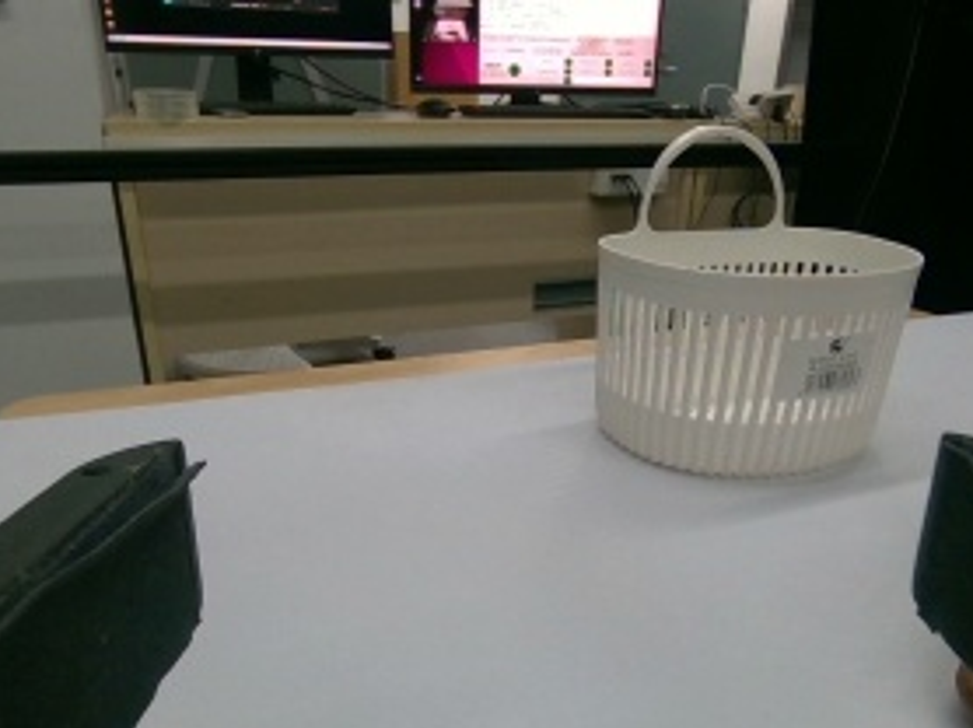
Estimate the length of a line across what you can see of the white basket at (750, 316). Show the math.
Physical span: about 14.6 cm
Edge pixels: (599, 267), (895, 353)
Apparent span = sqrt((895 - 599)^2 + (353 - 267)^2) = 308 px
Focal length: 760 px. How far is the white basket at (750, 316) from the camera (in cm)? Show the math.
Depth = focal length * physical span / apparent span = 760 * 14.6 / 308 = 36.0 cm
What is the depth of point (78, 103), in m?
1.20
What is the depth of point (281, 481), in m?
0.36
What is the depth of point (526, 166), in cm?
122.1
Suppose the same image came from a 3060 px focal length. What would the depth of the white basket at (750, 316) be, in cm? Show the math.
Depth = focal length * physical span / apparent span = 3060 * 14.6 / 308 = 145.1 cm
